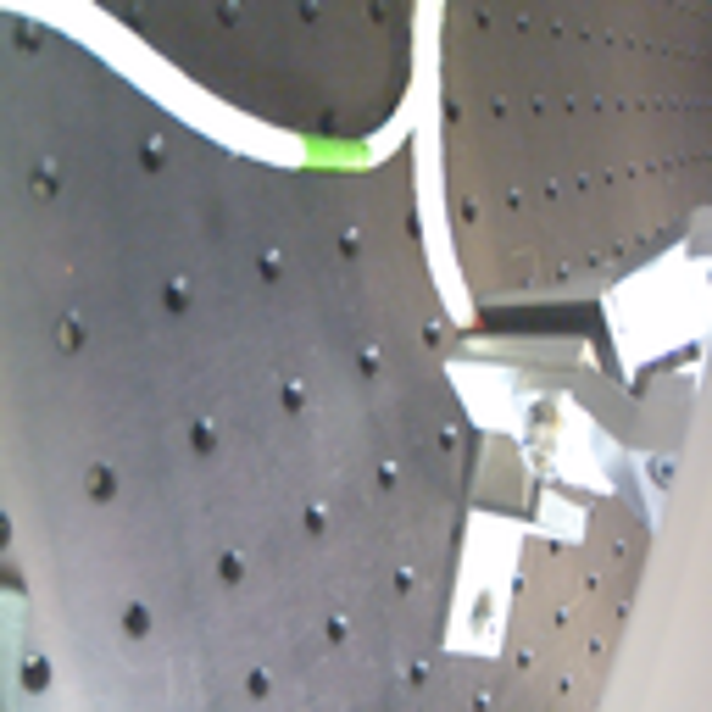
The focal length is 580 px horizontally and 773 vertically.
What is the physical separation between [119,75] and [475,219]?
11.6 centimetres

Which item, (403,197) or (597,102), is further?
(597,102)

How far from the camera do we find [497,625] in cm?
18.8

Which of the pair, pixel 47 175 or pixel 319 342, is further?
pixel 319 342

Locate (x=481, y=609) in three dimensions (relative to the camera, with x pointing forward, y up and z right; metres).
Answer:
(0.179, -0.062, 0.042)

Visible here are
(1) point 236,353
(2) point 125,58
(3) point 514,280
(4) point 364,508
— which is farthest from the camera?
(3) point 514,280

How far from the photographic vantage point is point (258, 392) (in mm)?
139

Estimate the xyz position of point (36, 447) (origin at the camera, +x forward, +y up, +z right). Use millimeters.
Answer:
(108, -14, -65)

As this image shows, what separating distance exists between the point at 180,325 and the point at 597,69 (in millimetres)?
211

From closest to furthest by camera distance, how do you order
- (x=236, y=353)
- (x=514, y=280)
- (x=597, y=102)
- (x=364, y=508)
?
(x=236, y=353), (x=364, y=508), (x=514, y=280), (x=597, y=102)

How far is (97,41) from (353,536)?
0.11 meters

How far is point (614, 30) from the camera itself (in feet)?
0.83

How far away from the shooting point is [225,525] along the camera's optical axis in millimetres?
133

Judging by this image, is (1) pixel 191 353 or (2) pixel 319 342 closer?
(1) pixel 191 353

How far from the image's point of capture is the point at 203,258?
131mm

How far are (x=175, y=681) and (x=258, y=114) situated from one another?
0.344 ft

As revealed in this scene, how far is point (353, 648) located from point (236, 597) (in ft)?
0.13

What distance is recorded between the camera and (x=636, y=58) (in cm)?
26.8

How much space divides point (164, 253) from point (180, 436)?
3.1cm

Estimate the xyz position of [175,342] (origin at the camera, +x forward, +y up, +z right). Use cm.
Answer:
(12.7, 0.2, -3.9)

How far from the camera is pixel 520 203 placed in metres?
0.20

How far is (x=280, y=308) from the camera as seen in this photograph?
0.14m

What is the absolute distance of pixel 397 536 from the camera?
0.17m
